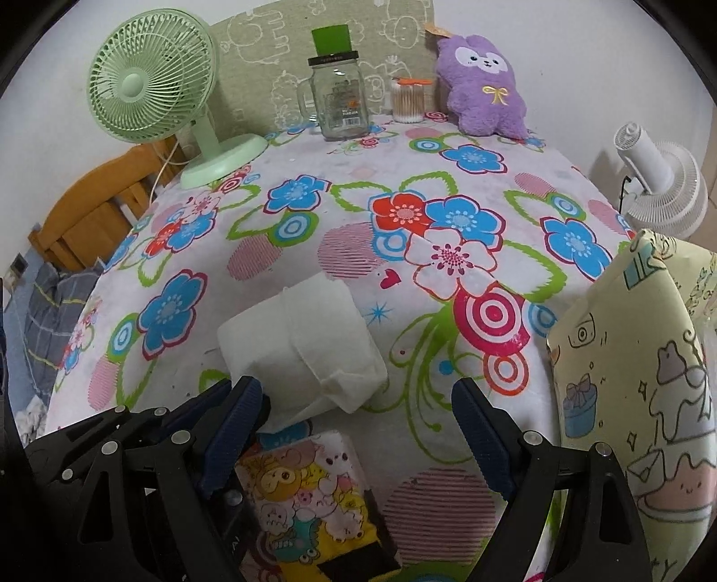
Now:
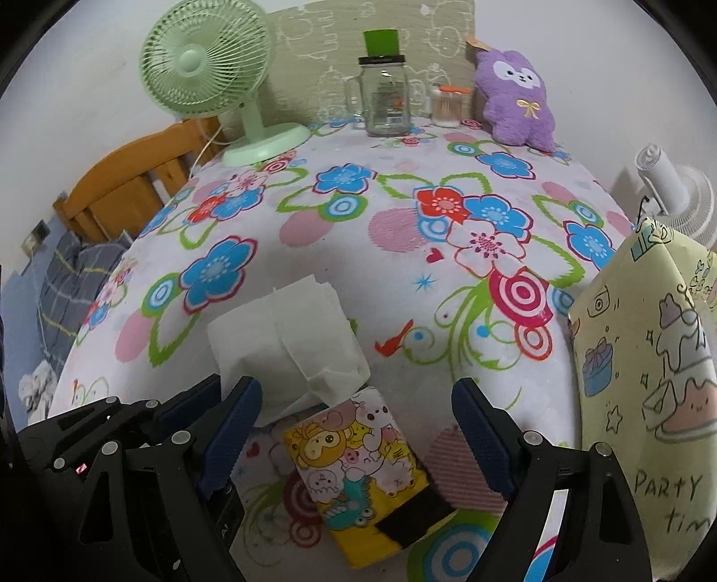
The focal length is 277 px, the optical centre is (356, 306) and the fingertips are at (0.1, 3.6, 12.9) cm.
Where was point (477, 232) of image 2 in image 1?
[441, 244]
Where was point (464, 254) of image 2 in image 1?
[425, 273]
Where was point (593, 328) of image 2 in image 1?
[575, 361]
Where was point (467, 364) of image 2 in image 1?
[427, 408]
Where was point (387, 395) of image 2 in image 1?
[348, 442]
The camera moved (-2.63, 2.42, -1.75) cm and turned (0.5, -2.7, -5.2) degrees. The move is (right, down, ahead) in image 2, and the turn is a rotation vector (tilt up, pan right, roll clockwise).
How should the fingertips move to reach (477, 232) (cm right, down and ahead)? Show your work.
In image 1: (441, 244)
Lens distortion: too large to triangulate
Estimated depth ~ 21.5 cm
Right of the camera ~ 10.4 cm
Down from the camera ~ -6.4 cm
Offset = (right, down, depth) - fingertips = (10.4, -6.4, 21.5) - (0.1, 3.6, 12.9) = (10.3, -10.0, 8.6) cm
Would closing now pinch that exact spot? no
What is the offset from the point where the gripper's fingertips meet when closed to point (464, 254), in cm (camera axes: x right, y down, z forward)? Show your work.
In image 1: (425, 273)
Lens distortion: too large to triangulate
Estimated depth ~ 20.2 cm
Right of the camera ~ 8.5 cm
Down from the camera ~ -4.1 cm
Offset = (right, down, depth) - fingertips = (8.5, -4.1, 20.2) - (0.1, 3.6, 12.9) = (8.4, -7.7, 7.3) cm
Would closing now pinch that exact spot? no
